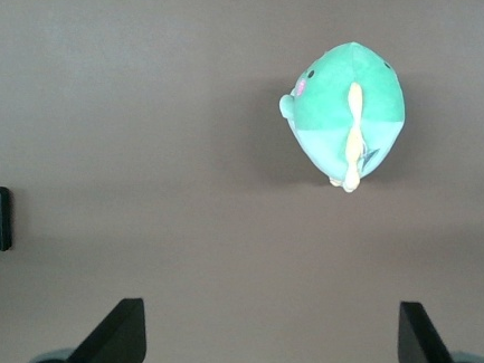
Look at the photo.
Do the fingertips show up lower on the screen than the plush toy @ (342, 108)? Yes.
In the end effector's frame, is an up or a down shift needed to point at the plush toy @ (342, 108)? Move the gripper up.
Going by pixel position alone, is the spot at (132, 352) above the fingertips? No.
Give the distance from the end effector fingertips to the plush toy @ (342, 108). The gap is 228 millimeters.
